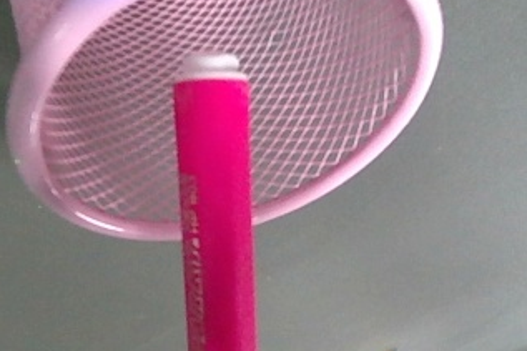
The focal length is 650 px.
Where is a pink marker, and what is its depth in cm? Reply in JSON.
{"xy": [210, 85], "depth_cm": 11.7}
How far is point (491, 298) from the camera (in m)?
0.714
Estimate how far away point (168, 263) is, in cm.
39.0
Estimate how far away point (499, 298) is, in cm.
72.9
